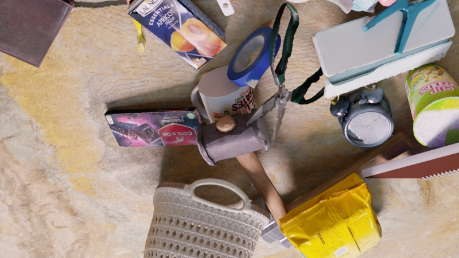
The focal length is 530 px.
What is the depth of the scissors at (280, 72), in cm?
72.5
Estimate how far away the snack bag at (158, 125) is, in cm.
82.9
